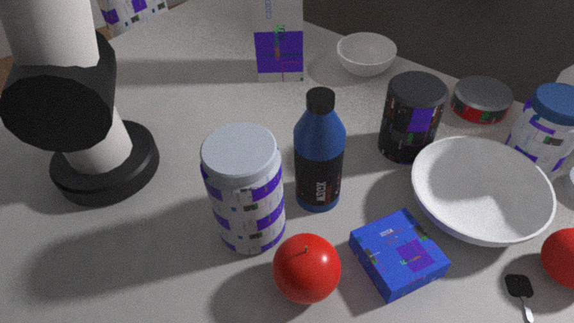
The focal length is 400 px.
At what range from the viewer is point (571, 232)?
1.365 feet

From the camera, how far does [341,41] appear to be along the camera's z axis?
70.0 centimetres

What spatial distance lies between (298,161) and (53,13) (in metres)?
0.280

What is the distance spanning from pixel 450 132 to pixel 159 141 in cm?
43.7

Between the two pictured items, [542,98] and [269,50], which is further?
[269,50]

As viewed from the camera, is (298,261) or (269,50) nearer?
(298,261)

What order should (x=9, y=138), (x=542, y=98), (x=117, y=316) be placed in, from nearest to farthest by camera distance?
(x=117, y=316), (x=542, y=98), (x=9, y=138)

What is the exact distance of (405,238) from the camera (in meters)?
0.445

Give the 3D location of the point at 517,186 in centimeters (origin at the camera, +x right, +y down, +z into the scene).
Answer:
(29.1, 3.2, 50.4)

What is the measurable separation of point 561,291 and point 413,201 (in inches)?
7.10

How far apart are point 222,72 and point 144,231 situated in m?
0.337

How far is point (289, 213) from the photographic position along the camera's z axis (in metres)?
0.511

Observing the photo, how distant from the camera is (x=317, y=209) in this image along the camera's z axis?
0.504m

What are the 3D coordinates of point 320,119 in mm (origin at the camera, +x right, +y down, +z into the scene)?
(35, -43, 411)

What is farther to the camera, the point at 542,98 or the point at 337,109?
the point at 337,109

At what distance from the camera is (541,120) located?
0.466m

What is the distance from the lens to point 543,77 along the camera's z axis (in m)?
0.900

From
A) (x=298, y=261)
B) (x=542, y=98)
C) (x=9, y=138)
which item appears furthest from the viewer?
(x=9, y=138)

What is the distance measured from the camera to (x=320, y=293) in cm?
39.4

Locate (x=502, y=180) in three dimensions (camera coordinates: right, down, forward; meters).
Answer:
(0.279, 0.024, 0.517)

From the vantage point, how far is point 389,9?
3.440 feet

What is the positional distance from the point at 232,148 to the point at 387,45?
43.2 centimetres

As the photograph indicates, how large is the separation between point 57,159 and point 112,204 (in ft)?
0.324
